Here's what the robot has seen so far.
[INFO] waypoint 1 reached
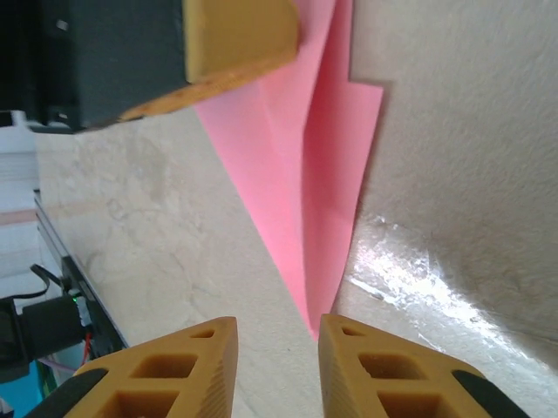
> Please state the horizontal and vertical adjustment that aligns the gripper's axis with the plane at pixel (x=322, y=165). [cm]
1.6 to the right / 2.8 up
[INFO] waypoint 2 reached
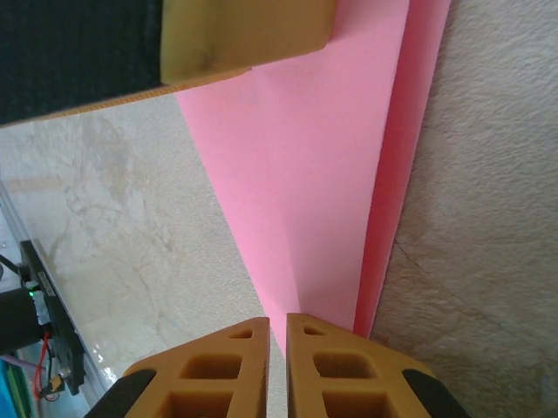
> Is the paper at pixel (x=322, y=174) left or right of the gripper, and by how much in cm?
1.1 to the right
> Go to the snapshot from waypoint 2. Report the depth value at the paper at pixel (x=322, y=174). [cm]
8.5
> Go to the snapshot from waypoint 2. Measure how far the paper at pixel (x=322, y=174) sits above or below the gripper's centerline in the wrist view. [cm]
4.1 up
